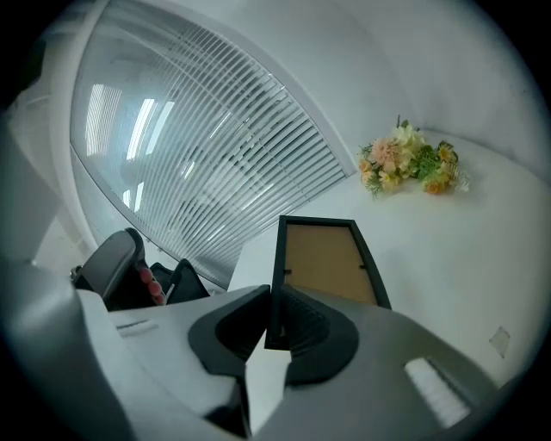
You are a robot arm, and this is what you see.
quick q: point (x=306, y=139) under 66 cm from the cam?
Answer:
Yep
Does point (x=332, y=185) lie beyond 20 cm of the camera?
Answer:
Yep
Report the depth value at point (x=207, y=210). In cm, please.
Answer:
52.4 cm
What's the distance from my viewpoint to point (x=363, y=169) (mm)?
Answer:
263 mm
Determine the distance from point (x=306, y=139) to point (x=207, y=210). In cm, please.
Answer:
47.2 cm
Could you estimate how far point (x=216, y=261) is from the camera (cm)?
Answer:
74.2 cm
